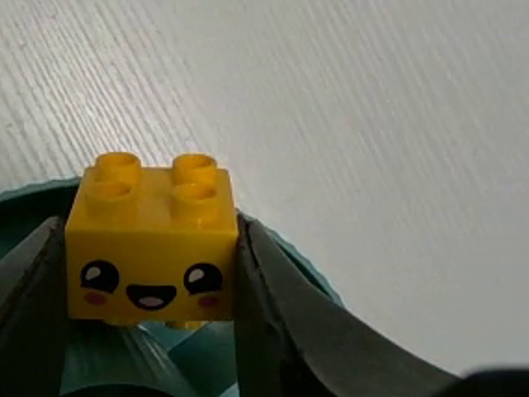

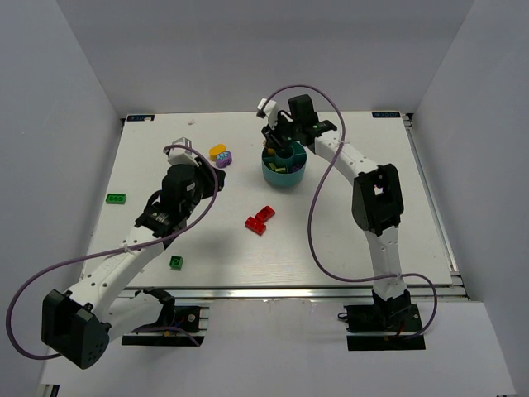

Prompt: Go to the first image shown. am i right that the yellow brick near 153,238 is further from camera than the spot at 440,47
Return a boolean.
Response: False

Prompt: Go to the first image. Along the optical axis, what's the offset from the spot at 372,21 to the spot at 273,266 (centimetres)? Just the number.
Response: -18.2

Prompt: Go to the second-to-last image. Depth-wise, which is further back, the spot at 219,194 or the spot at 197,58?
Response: spot at 197,58

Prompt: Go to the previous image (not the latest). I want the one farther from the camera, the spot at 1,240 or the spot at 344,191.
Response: spot at 344,191

